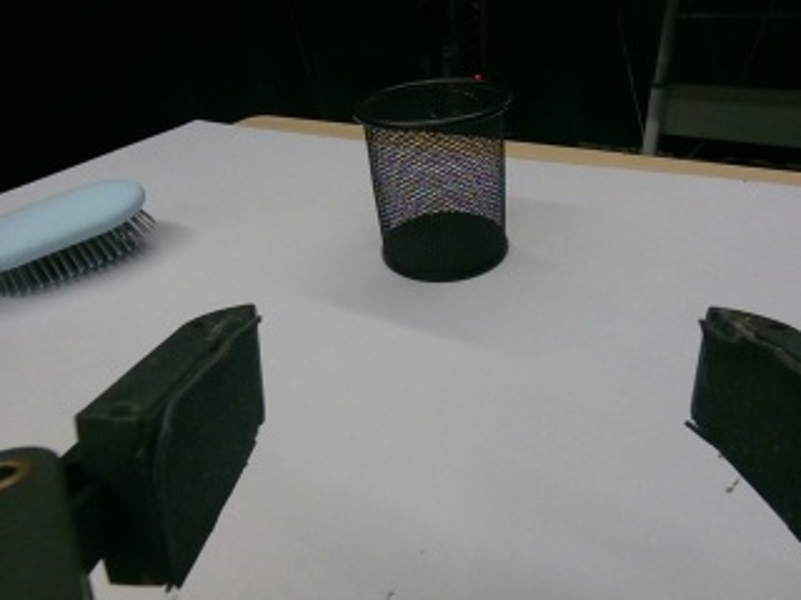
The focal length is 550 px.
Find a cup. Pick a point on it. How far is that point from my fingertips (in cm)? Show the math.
Where the fingertips would meet: at (472, 330), depth ≈ 11.2 cm
Cup: at (444, 206), depth ≈ 30.4 cm
Ahead = object depth − fingertip depth = 30.4 − 11.2 = 19.2 cm
Right of the fingertips ≈ -0.1 cm
Down from the fingertips ≈ -5.8 cm
Distance = √(ahead² + right² + down²) = √(19.2² + (-0.1)² + (-5.8)²) = 20.1 cm
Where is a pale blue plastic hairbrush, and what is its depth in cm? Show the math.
Location: (56, 241)
Opposite edges: (11, 213), (39, 288)
Size in pixels = √((39 − 11)² + (288 − 213)²) = 80 px
True size ≈ 5.4 cm
Depth = focal length × true size / size in pixels = 550 × 5.4 / 80 = 37.1 cm
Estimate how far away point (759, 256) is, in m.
0.328
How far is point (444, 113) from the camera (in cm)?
33.7
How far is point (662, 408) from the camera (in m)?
0.237
